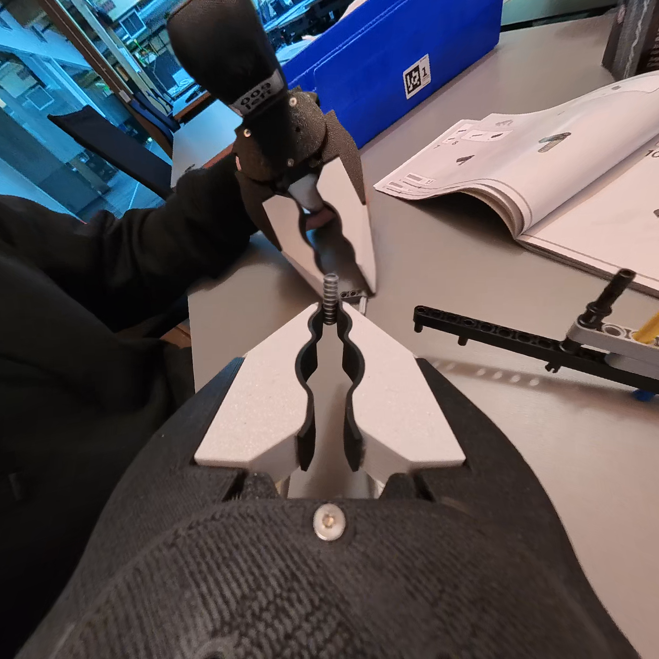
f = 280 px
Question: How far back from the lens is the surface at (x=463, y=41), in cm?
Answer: 35.9

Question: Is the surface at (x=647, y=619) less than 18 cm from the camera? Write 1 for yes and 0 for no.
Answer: 1

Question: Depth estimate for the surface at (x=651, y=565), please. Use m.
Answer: 0.094

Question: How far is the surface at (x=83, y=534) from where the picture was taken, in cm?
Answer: 17.7

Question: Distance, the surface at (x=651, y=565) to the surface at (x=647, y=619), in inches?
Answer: 0.6

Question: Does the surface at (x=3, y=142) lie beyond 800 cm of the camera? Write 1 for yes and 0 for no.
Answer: 0

